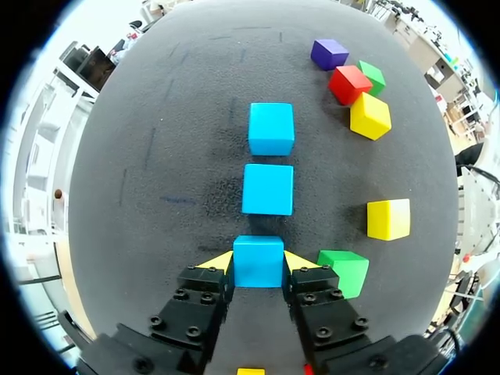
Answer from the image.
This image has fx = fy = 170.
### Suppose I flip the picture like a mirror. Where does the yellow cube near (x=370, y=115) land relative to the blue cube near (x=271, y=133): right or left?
Left.

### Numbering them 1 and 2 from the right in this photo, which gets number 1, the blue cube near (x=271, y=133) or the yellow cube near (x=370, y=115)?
The yellow cube.

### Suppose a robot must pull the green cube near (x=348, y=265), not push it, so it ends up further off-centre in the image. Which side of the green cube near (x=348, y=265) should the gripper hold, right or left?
Right.

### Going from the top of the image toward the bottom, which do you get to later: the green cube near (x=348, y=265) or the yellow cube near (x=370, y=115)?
The green cube.

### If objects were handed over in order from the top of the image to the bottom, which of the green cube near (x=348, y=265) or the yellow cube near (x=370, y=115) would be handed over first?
The yellow cube.

